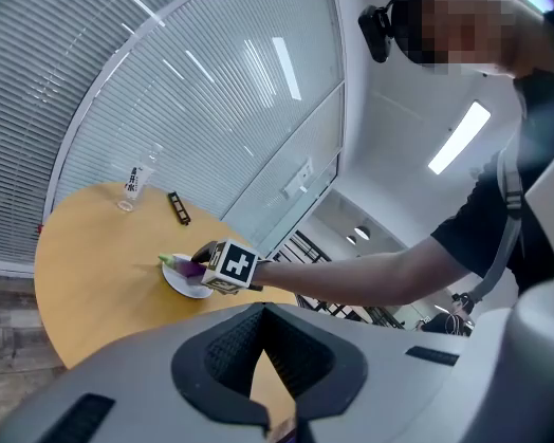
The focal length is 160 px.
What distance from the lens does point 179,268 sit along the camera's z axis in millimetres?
320

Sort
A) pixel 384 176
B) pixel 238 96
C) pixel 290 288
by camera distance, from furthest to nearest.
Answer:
pixel 384 176
pixel 238 96
pixel 290 288

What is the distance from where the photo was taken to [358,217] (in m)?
4.313

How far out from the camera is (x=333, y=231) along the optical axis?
4575mm

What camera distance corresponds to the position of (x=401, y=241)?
2.612m

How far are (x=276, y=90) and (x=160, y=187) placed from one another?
35.26 inches

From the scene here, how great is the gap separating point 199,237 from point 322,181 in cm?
254.5

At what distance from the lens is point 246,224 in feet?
5.513

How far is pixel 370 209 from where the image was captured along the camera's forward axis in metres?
2.896

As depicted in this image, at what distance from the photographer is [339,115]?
1.595 meters

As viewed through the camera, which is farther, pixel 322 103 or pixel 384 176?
pixel 384 176

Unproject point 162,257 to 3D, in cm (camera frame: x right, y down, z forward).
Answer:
(-24.8, 7.9, 29.2)

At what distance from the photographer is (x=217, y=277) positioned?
8.86 inches

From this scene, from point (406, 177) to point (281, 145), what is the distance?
2.669m

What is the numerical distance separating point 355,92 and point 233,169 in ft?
5.506

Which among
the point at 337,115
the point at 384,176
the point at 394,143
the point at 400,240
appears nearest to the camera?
the point at 337,115

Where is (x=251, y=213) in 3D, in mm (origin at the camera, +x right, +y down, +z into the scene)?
(-260, -86, 1586)

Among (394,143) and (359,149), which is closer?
(394,143)

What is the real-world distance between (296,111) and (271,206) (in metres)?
1.022

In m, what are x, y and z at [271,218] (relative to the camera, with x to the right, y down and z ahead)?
(-0.073, -0.041, 2.035)

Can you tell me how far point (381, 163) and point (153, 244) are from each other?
354.9 centimetres

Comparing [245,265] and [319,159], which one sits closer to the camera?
[245,265]

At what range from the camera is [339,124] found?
173.1cm
